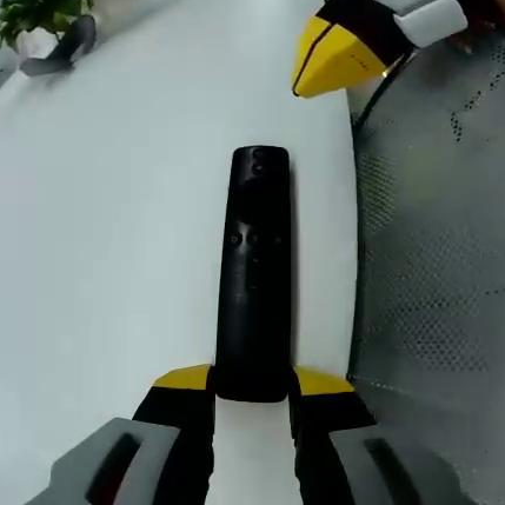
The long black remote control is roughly 0.03 m across.
